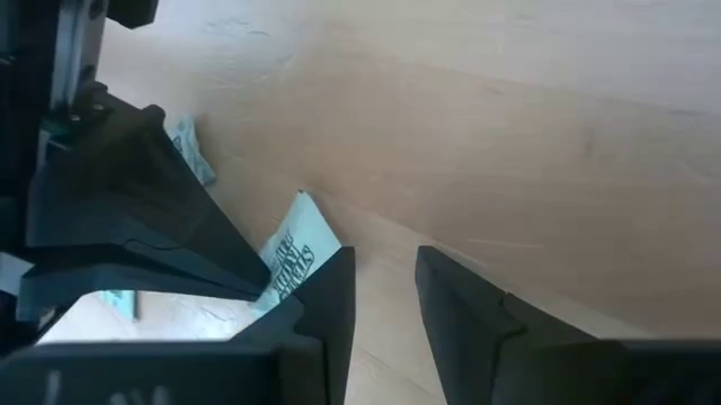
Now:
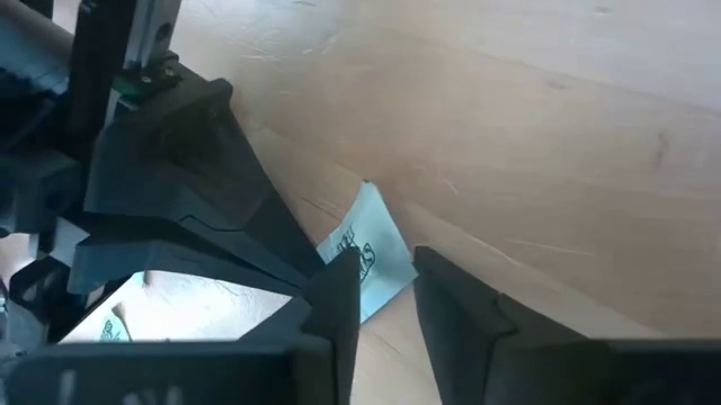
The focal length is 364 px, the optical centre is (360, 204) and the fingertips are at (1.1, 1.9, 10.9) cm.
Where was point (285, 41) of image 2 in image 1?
[244, 69]
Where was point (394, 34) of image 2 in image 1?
[343, 55]
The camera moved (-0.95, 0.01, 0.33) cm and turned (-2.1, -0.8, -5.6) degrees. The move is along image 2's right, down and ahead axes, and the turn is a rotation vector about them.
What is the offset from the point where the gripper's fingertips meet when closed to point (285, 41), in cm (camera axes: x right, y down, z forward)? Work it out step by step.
Same point in image 1: (244, 69)
Lens distortion: small
Without the rotation = (244, 69) rotated by (2.1, 0.8, 5.6) degrees = (262, 44)
Disparity in x = 262 − 285 = -23 px
Pixels from centre = 262 − 360 = -98 px
Depth = (focal length × move right − pixels from centre × move ahead) ÷ disparity = (364 × (-0.95) − (-98) × 0.33) ÷ (-23) = (-345.8 − (-32.34)) ÷ (-23) = -313.46 ÷ (-23) = 13.6 cm
Right of the camera = (x − centre x) × depth ÷ focal length = (285 − 360) × 13.6 ÷ 364 = -2.8 cm
Down from the camera = (y − centre y) × depth ÷ focal length = (41 − 204) × 13.6 ÷ 364 = -6.1 cm
Offset = (right, down, depth) − fingertips = (-2.8, -6.1, 13.6) − (1.1, 1.9, 10.9) = (-3.9, -8.0, 2.7) cm
Would closing now pinch that exact spot? no
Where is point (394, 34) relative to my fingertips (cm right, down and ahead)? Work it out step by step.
Same point in image 1: (343, 55)
Lens distortion: small
Without the rotation = (343, 55) rotated by (2.1, 0.8, 5.6) degrees = (363, 39)
Disparity in x = 363 − 394 = -31 px
Pixels from centre = 363 − 360 = 3 px
Depth = (focal length × move right − pixels from centre × move ahead) ÷ disparity = (364 × (-0.95) − 3 × 0.33) ÷ (-31) = (-345.8 − 0.99) ÷ (-31) = -346.79 ÷ (-31) = 11.2 cm
Right of the camera = (x − centre x) × depth ÷ focal length = (394 − 360) × 11.2 ÷ 364 = 1.0 cm
Down from the camera = (y − centre y) × depth ÷ focal length = (34 − 204) × 11.2 ÷ 364 = -5.2 cm
Offset = (right, down, depth) − fingertips = (1.0, -5.2, 11.2) − (1.1, 1.9, 10.9) = (-0.1, -7.1, 0.3) cm
Would closing now pinch that exact spot? no
